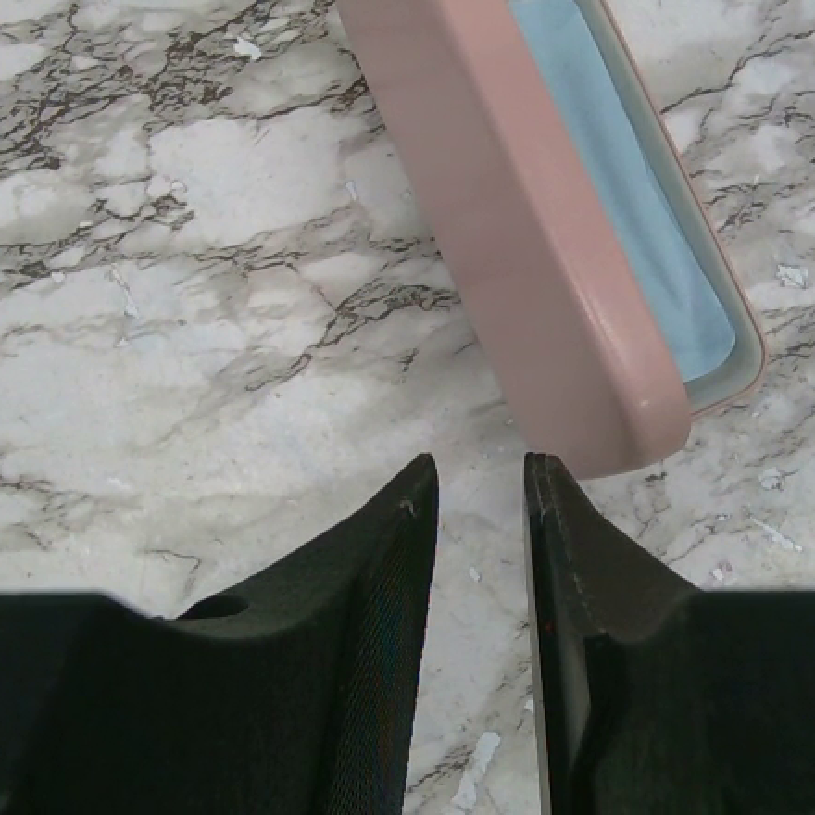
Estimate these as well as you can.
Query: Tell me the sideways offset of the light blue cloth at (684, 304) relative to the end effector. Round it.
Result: Right 6cm
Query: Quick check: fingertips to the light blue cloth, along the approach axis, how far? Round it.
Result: 9cm
